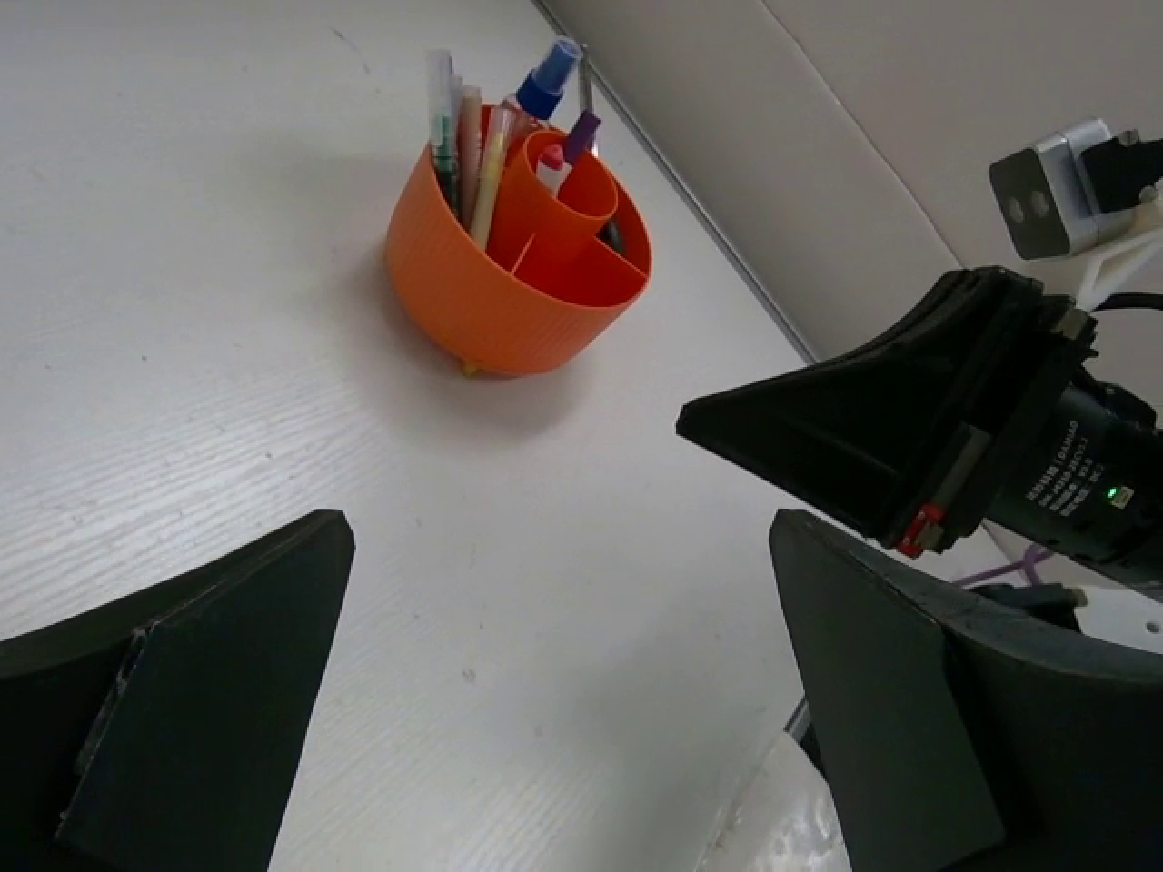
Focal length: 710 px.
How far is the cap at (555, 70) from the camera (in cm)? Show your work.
Actual size ≈ 4.3 cm
Opposite edges: (528, 111), (574, 42)
Size in the image = √((574 − 528)² + (111 − 42)²) = 83 px
Distance = focal length × actual size ÷ size in the image = 710 × 4.3 ÷ 83 = 36.8 cm
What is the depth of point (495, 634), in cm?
37.6
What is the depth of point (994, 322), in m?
0.228
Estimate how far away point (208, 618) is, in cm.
9.4
